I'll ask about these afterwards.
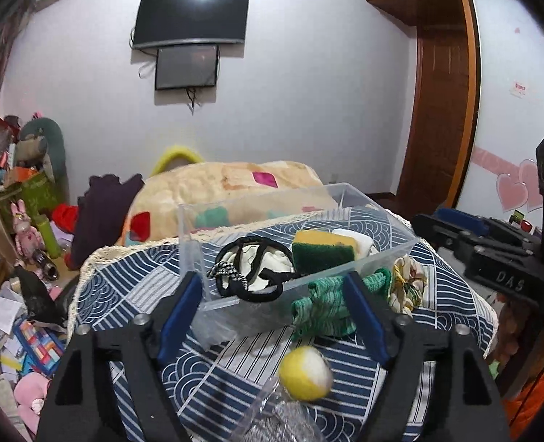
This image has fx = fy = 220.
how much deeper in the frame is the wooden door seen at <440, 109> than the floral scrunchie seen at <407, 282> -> about 121.3 centimeters
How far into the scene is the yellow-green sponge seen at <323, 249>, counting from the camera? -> about 21.3 centimeters
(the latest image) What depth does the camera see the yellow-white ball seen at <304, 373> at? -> about 13.3 centimeters
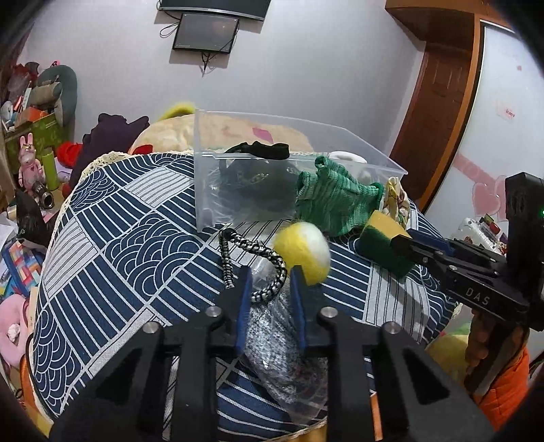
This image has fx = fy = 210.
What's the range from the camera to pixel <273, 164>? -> about 16.3 centimeters
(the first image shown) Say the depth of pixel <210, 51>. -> about 103.8 centimeters
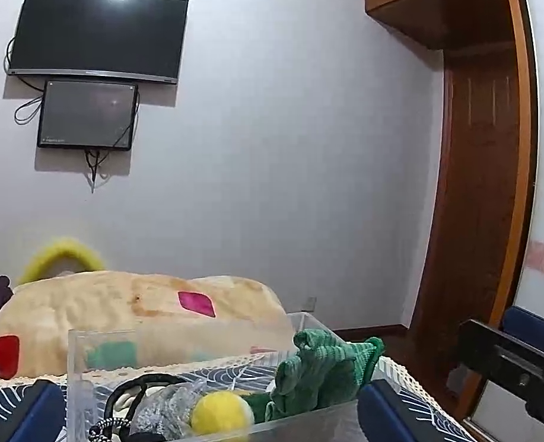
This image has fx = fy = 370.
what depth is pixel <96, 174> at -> about 140.3 centimeters
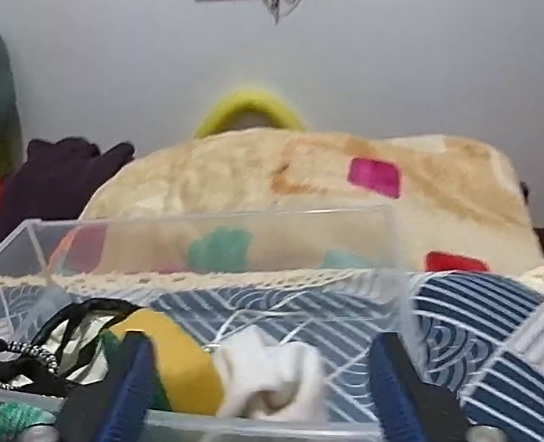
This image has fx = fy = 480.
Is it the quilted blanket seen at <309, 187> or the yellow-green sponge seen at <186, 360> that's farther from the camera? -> the quilted blanket
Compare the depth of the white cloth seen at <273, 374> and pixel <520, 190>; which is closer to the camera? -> the white cloth seen at <273, 374>
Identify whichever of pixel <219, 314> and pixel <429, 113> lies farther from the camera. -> pixel <429, 113>
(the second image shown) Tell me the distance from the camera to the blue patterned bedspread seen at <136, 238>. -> about 16.1 centimeters
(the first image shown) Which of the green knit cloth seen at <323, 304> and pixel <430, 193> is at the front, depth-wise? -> the green knit cloth seen at <323, 304>
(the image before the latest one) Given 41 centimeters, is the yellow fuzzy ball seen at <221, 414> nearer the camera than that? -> yes
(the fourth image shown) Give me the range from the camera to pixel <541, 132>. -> about 144.2 centimeters
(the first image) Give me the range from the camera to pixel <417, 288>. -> about 21.0 centimeters
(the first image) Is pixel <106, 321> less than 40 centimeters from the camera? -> yes
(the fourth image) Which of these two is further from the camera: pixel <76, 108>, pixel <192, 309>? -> pixel <76, 108>
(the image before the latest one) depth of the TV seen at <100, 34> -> about 126.5 centimeters
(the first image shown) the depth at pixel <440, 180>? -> about 159.1 centimeters
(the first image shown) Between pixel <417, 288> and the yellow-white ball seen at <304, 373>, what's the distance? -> about 16.7 centimeters
